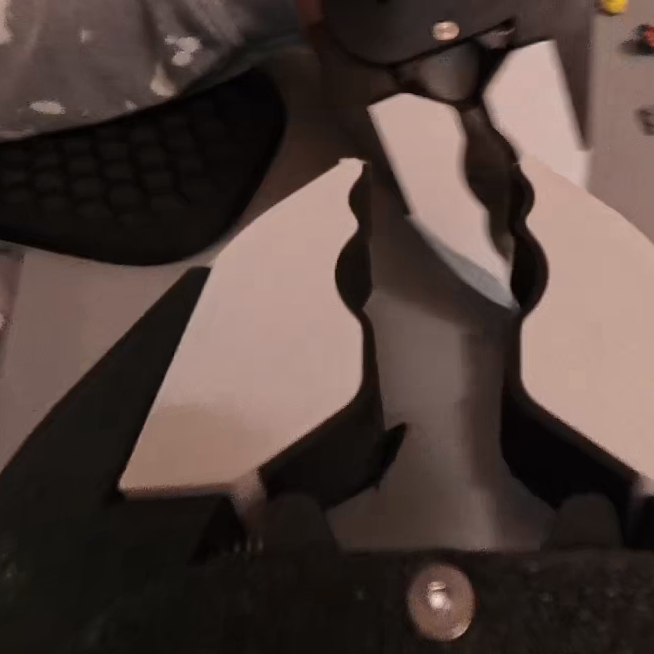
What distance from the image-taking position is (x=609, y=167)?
0.778 feet

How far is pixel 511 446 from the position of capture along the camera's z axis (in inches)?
3.04

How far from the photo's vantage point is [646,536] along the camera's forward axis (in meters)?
0.07

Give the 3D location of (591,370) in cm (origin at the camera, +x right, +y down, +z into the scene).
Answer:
(3.6, 0.5, 7.3)

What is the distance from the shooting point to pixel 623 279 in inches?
3.30

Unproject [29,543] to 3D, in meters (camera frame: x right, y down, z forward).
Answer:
(-0.028, 0.020, 0.070)

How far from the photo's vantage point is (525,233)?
95 millimetres

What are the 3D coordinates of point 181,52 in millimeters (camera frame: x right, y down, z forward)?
(-65, -128, 256)

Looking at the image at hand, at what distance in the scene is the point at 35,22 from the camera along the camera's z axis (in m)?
0.26

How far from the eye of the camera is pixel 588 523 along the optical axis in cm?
6.0

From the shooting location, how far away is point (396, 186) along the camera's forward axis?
192 mm

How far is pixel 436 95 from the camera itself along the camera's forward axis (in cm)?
18.5
